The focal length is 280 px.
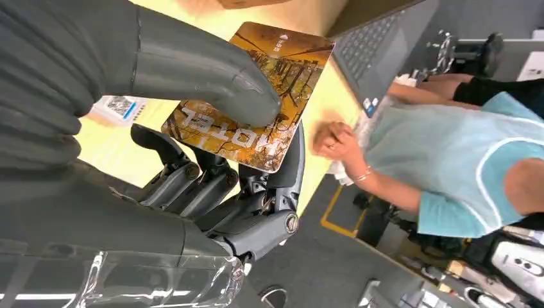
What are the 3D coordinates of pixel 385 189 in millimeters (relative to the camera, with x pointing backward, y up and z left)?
(-775, -94, -316)

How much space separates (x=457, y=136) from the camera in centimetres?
75.2

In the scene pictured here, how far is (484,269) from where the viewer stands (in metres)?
1.68

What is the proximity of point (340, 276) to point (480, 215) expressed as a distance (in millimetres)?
2099

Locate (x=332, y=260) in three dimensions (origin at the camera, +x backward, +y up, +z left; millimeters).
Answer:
(-2400, -909, -523)

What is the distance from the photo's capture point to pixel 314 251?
215.6 centimetres

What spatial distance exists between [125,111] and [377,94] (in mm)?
534

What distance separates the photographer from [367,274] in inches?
118.07

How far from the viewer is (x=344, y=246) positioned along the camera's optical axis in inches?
96.67

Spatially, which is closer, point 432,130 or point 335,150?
point 335,150

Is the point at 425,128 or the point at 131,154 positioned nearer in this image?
the point at 131,154

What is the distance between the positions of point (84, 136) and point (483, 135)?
0.88 metres

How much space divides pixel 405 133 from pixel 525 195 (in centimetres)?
32.2

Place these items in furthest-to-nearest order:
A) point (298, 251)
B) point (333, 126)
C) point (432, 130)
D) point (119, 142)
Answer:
point (298, 251) > point (432, 130) > point (333, 126) > point (119, 142)

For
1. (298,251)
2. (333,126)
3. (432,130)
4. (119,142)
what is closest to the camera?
(119,142)

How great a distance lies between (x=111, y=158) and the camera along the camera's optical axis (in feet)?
1.12

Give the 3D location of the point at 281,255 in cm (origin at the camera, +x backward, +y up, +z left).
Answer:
(-189.8, -67.8, -6.2)

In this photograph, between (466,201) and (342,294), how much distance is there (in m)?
2.38

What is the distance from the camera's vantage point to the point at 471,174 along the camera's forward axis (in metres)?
0.72

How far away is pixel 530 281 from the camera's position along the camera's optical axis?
154.0 cm

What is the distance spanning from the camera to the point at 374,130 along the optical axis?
952 millimetres

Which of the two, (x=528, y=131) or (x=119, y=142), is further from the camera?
(x=528, y=131)

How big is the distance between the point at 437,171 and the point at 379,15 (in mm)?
559
